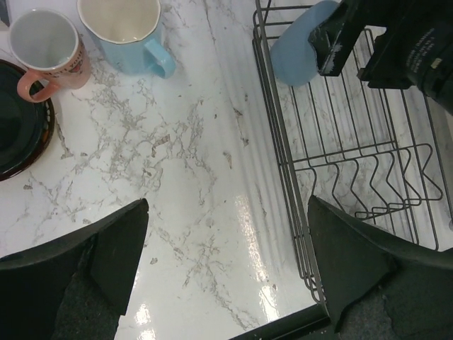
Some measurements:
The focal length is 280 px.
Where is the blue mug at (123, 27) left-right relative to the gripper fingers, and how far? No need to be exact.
Best guess: 5 in to the left.
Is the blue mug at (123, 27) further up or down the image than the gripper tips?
In the image, the blue mug at (123, 27) appears further up.
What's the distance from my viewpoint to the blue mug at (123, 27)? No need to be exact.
I'd say 13 in.
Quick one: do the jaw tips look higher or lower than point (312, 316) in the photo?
The jaw tips are higher in the photo.
